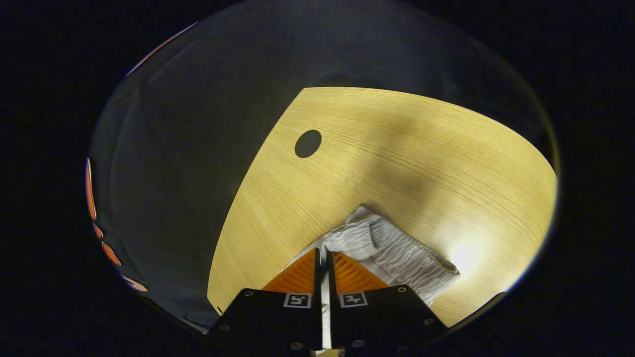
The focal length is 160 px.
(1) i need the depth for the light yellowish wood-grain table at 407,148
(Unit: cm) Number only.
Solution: 16.5
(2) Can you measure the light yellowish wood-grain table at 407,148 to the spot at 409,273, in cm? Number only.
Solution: 15.5
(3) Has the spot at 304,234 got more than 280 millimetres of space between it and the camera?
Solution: nope
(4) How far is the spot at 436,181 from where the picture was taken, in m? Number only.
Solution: 0.135
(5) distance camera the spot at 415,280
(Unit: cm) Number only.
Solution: 10.0
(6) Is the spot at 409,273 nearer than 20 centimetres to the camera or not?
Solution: yep
